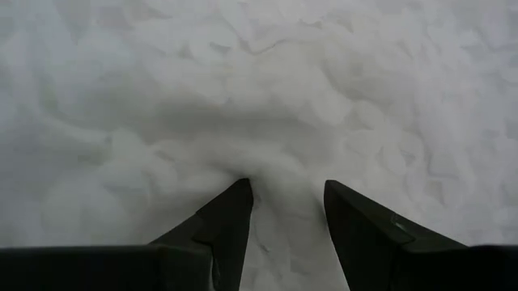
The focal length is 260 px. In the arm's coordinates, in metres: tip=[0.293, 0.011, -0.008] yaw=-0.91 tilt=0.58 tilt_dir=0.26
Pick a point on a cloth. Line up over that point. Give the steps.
Cloth: pixel (288, 194)
Going straight down, the gripper lands at: (285, 193)
Gap right in the image ≈ 0.001 m
Gap up in the image ≈ 0.001 m
Image right, in the arm's axes = (cos(yaw), sin(yaw)) = (cos(-0.91), sin(-0.91)) = (0.614, -0.790)
Image up, in the arm's axes = (-sin(yaw), cos(yaw)) = (0.790, 0.614)
Move = gap right × image right + gap up × image up = 0.001 × (0.614, -0.790) + 0.001 × (0.790, 0.614) = (0.001, 0.000) m
New position = tip + move = (0.293, 0.011) + (0.001, 0.000) = (0.294, 0.011) m
Length of the move = √(0.001² + 0.000²) = 0.001 m
Lined up already (within 0.02 m)? 0.001 < 0.02, so yes
